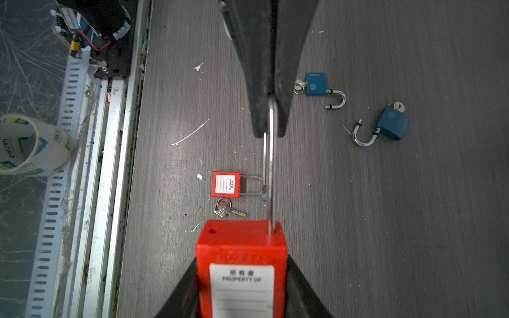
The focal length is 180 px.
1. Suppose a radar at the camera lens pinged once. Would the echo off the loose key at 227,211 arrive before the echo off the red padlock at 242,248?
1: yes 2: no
2: no
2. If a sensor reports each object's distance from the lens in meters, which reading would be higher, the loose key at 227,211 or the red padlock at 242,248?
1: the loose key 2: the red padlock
1: the loose key
